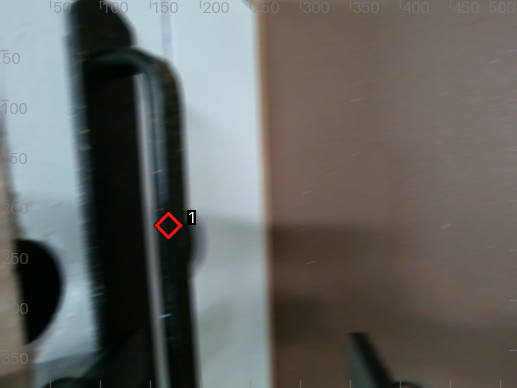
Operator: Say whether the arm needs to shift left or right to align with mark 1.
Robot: left
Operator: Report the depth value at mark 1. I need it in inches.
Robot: 4.9
